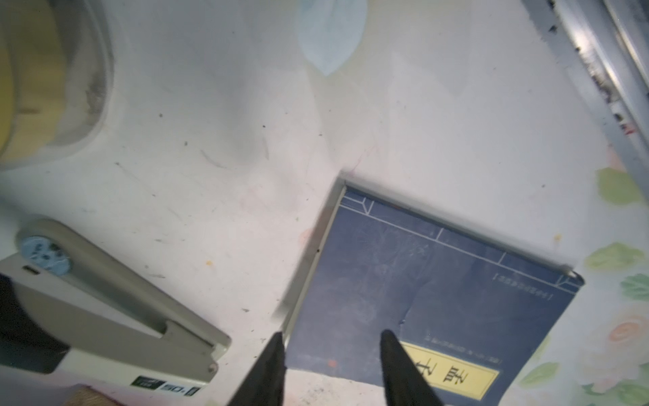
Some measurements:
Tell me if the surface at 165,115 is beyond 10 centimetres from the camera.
Yes.
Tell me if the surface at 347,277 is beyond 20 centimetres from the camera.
No.
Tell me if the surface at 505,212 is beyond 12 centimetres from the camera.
Yes.
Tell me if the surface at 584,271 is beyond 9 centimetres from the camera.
Yes.
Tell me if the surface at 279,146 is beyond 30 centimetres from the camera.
No.
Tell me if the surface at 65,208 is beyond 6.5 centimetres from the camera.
Yes.
